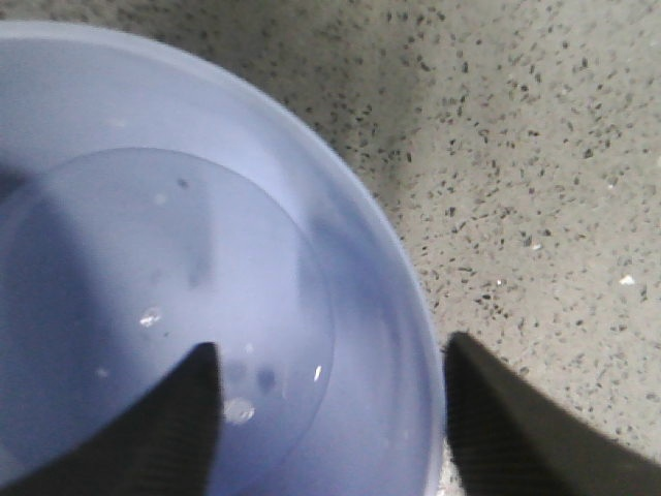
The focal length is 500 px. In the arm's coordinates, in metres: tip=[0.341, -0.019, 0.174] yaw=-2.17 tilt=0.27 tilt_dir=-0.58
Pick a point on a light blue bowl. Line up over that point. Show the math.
Light blue bowl: at (178, 216)
Going straight down, the gripper lands at: (336, 332)
Offset right in the picture ~ -0.047 m
Offset up in the picture ~ 0.036 m
Picture right, in the arm's axes = (cos(yaw), sin(yaw)) = (cos(-2.17), sin(-2.17)) = (-0.564, -0.826)
Picture up, in the arm's axes = (-sin(yaw), cos(yaw)) = (0.826, -0.564)
Move = offset right * picture right + offset up * picture up = -0.047 * (-0.564, -0.826) + 0.036 * (0.826, -0.564) = (0.056, 0.019) m
Target = tip + move = (0.341, -0.019) + (0.056, 0.019) = (0.397, 0.000) m
Distance to move = sqrt(0.056**2 + 0.019**2) = 0.059 m
Lined up before moving (within 0.02 m)? 0.059 >= 0.02, so no
